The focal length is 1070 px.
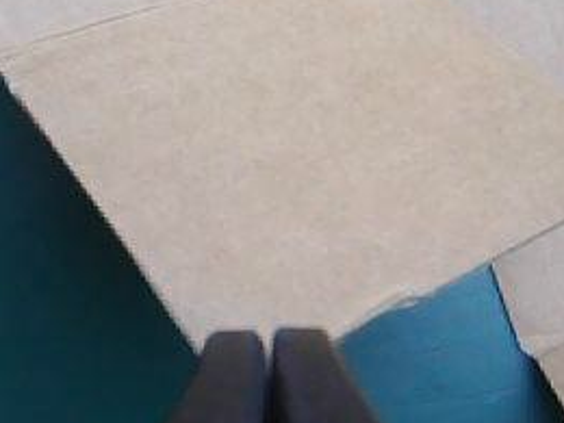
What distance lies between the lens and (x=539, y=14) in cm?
25.3

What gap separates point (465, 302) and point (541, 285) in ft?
0.061

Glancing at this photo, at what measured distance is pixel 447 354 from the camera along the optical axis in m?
0.258

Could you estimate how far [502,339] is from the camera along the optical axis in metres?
0.258

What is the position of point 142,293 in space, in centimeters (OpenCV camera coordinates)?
(-3.3, 1.9, 25.2)

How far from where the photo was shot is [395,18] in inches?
9.82

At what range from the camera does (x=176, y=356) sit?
254mm

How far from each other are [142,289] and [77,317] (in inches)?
0.64

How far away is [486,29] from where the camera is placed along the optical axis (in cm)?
25.4

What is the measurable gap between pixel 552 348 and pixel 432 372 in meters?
0.029

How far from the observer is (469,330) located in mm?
258

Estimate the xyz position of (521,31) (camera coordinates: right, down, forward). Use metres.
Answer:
(0.057, -0.043, 0.253)

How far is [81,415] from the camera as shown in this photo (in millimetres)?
254

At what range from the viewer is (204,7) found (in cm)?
24.8

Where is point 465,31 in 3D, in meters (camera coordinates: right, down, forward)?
(0.044, -0.043, 0.253)
